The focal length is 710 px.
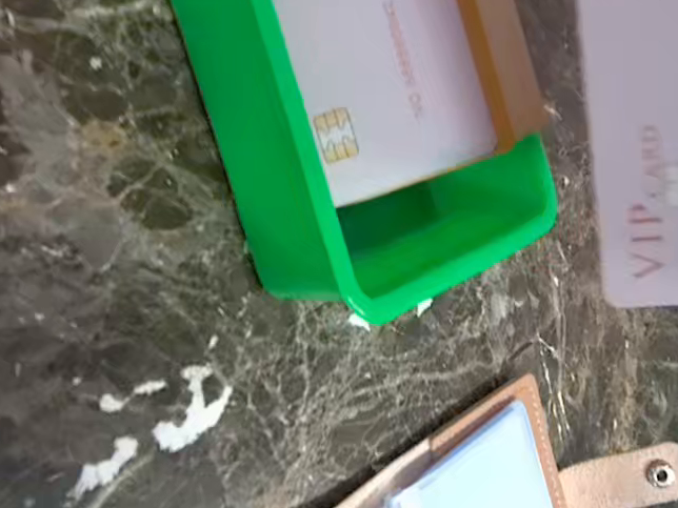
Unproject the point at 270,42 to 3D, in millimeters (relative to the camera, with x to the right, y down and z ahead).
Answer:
(-13, -39, 147)

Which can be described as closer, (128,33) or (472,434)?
(128,33)

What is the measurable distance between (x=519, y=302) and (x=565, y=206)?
58mm

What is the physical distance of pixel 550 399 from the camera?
0.266 m

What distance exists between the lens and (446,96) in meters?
0.178

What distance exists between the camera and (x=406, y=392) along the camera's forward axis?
0.215 m

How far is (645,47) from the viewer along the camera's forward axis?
132 mm

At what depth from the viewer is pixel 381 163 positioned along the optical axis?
0.179m

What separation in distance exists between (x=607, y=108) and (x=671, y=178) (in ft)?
0.060

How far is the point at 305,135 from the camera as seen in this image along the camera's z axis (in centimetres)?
14.9

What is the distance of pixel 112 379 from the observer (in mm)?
159

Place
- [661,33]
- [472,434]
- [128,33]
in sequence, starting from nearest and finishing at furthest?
[661,33]
[128,33]
[472,434]

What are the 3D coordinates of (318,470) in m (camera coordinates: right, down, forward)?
(-0.004, 0.054, 0.189)

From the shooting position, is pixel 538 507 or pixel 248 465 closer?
pixel 248 465

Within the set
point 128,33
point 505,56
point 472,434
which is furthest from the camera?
point 472,434

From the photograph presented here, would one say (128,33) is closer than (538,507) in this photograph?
Yes

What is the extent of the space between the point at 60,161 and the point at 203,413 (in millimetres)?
60

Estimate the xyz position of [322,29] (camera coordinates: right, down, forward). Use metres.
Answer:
(-0.003, -0.050, 0.175)

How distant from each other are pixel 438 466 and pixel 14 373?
0.117 metres

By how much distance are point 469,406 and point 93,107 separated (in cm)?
14.2

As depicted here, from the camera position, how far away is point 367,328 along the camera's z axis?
0.208m

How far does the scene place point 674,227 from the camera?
0.139 metres

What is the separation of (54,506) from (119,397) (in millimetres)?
23
